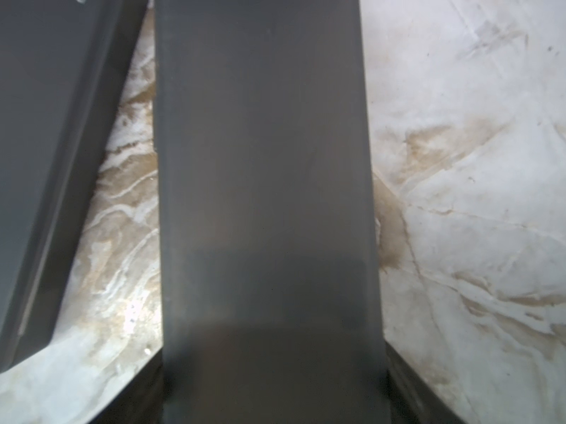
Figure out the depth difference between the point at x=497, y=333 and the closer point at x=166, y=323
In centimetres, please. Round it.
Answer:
Around 5 cm, I think.
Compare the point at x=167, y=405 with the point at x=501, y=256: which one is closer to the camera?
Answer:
The point at x=167, y=405, by the look of it.
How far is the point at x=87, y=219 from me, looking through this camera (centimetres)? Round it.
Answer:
Somewhere near 12 cm.
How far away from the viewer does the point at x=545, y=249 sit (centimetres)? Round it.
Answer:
Maybe 13 cm.
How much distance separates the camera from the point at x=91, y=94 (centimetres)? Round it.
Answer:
Looks like 11 cm.
